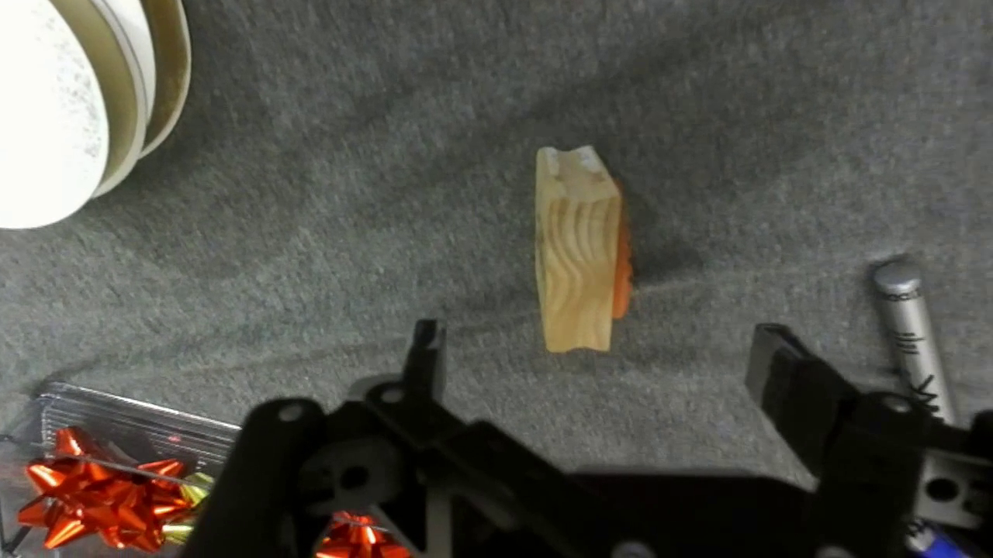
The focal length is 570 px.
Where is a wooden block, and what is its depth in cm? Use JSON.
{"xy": [578, 263], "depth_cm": 17.5}
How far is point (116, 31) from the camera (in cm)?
15.8
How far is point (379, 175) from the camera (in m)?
0.205
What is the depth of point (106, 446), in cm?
26.9
